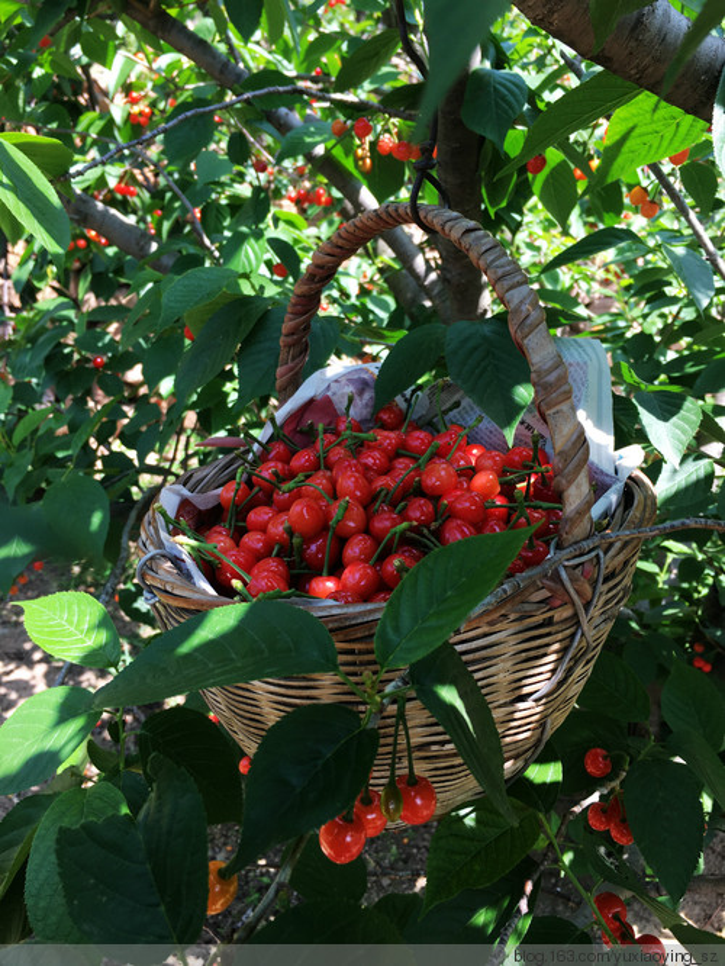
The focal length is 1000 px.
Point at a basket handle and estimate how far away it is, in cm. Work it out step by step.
Pixel: (518, 325)
Edge pixels: (332, 235), (587, 444)
Apparent span = √((587 - 332)² + (444 - 235)²) = 330 px
Physical span ≈ 17.2 cm
Depth = focal length · physical span / apparent span = 1000 · 17.2 / 330 = 52.1 cm
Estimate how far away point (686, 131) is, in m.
0.494
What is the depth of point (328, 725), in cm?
40.4
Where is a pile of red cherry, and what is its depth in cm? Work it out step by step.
Pixel: (364, 509)
Edge pixels: (187, 541), (550, 477)
Apparent span = √((550 - 187)² + (541 - 477)²) = 369 px
Physical span ≈ 22.9 cm
Depth = focal length · physical span / apparent span = 1000 · 22.9 / 369 = 62.1 cm
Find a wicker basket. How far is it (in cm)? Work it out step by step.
Pixel: (496, 636)
Edge pixels: (440, 810), (453, 213)
Apparent span = √((453 - 440)² + (810 - 213)²) = 597 px
Physical span ≈ 30.4 cm
Depth = focal length · physical span / apparent span = 1000 · 30.4 / 597 = 50.9 cm
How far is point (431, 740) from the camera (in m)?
0.510
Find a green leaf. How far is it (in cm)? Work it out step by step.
Pixel: (224, 653)
Edge pixels: (99, 691), (325, 630)
Apparent span = √((325 - 99)² + (691 - 630)²) = 234 px
Physical span ≈ 9.1 cm
Depth = focal length · physical span / apparent span = 1000 · 9.1 / 234 = 38.9 cm
